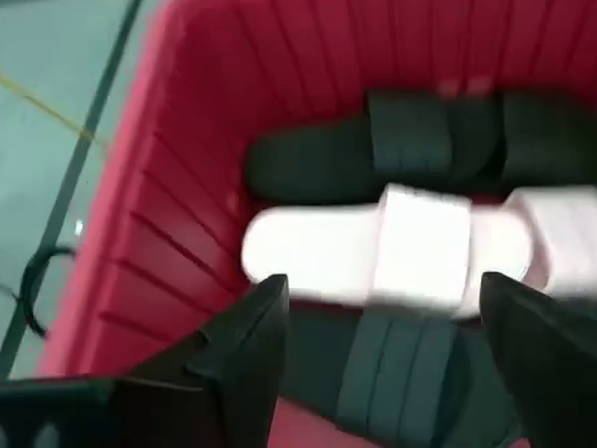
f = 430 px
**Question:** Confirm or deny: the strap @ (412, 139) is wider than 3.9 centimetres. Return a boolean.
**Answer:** True

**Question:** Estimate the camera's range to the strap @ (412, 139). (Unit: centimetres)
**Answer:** 37.9 centimetres.

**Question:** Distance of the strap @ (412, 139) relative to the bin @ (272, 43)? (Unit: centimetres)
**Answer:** 15.5 centimetres.

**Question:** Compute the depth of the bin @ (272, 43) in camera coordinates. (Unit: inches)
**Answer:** 15.4 inches.

